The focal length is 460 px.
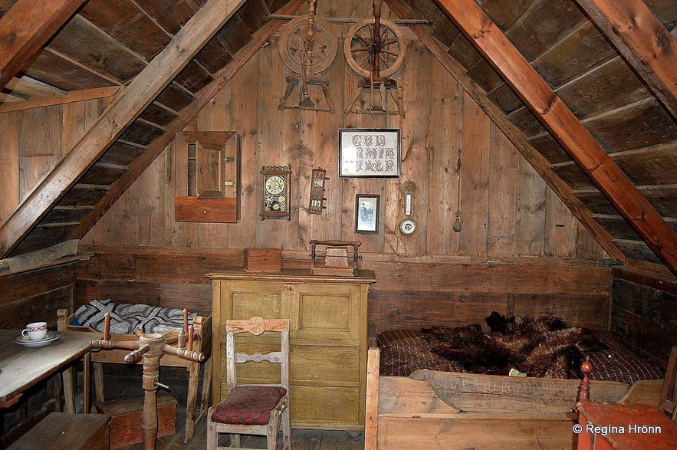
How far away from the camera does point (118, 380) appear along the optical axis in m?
3.57

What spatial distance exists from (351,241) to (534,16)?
75.4 inches

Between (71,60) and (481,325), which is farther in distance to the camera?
(481,325)

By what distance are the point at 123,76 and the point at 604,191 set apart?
2.79m

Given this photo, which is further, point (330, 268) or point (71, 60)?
point (330, 268)

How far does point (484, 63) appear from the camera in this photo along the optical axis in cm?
294

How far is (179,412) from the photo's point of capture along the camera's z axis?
3389 millimetres

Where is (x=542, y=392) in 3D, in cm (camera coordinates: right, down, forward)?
(97, 79, 216)

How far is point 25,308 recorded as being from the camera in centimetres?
305

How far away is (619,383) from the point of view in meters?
2.17

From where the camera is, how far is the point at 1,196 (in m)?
2.69

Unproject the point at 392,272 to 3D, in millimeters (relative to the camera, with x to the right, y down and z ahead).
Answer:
(418, 365, 3508)

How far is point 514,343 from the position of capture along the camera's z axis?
2.80 metres

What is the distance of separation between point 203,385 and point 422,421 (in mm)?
1689

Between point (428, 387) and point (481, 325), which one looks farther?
point (481, 325)

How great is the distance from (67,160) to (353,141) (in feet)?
6.24

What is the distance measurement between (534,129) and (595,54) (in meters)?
0.96

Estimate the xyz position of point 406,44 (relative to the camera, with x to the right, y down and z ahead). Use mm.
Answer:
(510, -1346, 3410)

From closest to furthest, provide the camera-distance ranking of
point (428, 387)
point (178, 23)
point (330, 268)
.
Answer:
point (428, 387) < point (178, 23) < point (330, 268)

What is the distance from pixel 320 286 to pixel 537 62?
1.81 meters

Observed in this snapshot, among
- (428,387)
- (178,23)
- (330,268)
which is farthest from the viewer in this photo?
(330,268)

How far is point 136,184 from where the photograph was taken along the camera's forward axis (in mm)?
3574

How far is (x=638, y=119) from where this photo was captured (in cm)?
214
